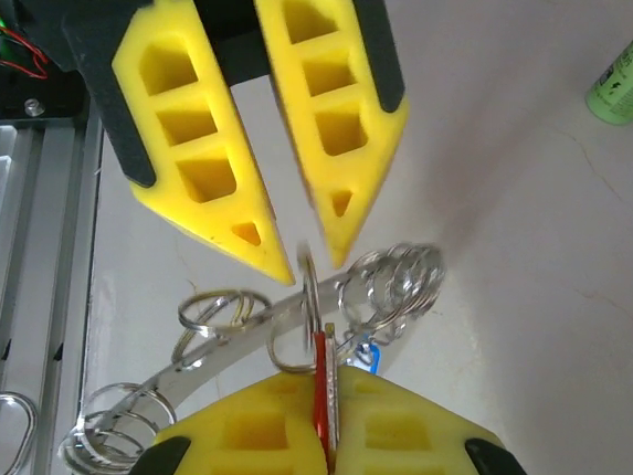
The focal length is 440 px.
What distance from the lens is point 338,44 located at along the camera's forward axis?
0.091 meters

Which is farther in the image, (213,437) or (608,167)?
(608,167)

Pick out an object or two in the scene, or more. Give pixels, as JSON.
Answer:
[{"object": "red-tag key", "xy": [323, 349]}, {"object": "blue tag", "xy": [370, 357]}]

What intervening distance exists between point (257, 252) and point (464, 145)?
32.4 centimetres

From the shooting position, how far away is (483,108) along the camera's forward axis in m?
0.398

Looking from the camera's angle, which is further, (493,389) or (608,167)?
(608,167)

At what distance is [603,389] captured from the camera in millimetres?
286

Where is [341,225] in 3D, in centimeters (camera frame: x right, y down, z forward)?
(0.6, -0.3, 9.4)

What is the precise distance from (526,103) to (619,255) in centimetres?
16.3

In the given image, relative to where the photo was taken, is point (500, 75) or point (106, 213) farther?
point (500, 75)

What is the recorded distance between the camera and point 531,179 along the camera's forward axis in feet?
1.194

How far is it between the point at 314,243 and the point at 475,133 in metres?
0.186

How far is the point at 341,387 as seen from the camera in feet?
0.266

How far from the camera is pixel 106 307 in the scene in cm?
27.8

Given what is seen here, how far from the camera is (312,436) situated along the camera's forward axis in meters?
0.065

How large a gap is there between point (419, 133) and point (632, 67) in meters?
0.190

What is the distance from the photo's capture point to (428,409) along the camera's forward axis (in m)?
0.072

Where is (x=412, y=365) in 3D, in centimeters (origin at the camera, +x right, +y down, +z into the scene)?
(6.2, 8.2, 28.0)
